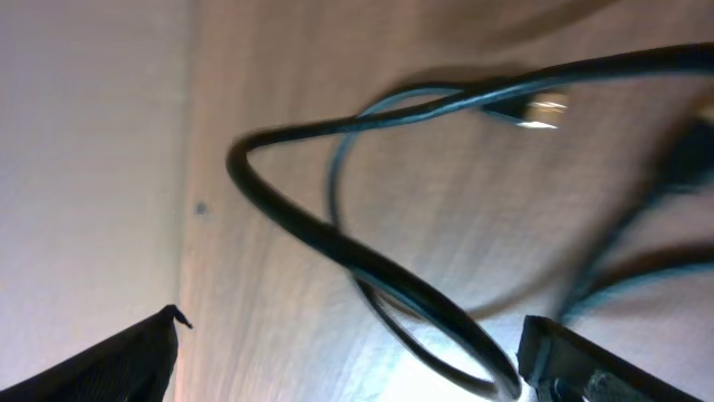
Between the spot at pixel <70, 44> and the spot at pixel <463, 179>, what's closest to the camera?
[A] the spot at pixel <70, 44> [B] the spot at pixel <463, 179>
B
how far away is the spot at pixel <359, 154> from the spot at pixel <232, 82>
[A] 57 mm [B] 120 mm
B
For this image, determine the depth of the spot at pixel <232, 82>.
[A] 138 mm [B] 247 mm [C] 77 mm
B
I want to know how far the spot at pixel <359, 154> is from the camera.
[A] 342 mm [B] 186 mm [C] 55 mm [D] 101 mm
B
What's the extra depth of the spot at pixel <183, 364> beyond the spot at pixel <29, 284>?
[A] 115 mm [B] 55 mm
A
